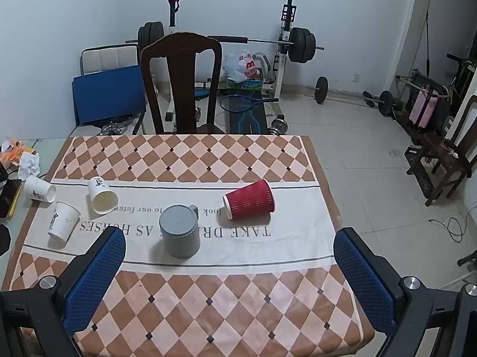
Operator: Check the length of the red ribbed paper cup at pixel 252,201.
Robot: 4.5 inches.
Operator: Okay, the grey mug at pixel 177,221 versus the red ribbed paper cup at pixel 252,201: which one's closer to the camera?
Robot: The grey mug.
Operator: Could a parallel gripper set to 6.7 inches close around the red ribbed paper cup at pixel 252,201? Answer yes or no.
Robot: Yes.
